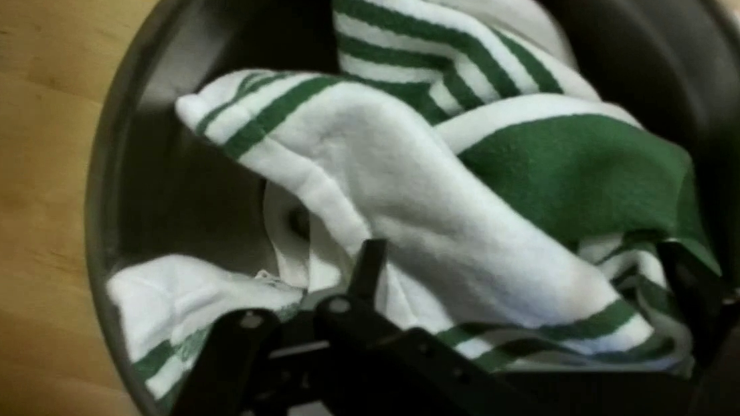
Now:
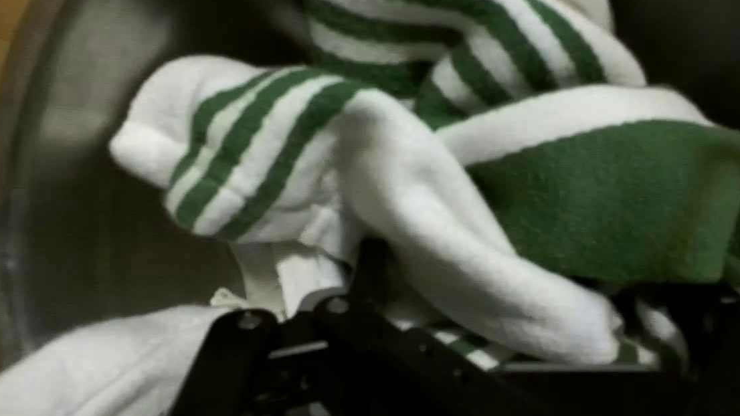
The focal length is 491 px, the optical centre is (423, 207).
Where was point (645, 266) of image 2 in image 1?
moved
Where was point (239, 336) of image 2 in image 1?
on the gripper
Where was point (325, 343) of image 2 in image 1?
on the gripper
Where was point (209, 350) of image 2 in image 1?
on the gripper
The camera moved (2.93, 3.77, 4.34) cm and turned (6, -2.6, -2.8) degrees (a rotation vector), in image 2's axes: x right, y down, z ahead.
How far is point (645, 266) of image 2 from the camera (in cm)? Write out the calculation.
Match in image 1: it moved, so can't triangulate
Depth by eye ≈ 12.5 cm
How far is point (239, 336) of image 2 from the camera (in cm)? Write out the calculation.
Match in image 1: it moves with the camera, so can't triangulate
Depth by eye ≈ 10.2 cm
